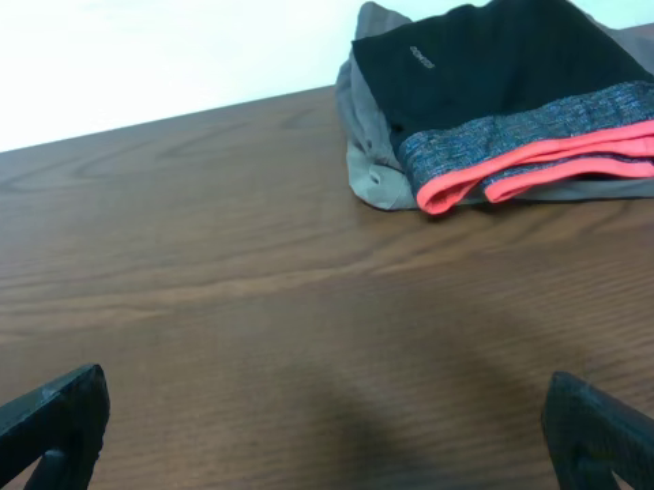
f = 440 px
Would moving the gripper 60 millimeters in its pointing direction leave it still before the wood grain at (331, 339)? Yes
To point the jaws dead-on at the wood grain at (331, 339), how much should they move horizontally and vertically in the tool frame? Right 3 millimeters and down 92 millimeters
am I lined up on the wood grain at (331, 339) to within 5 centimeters No
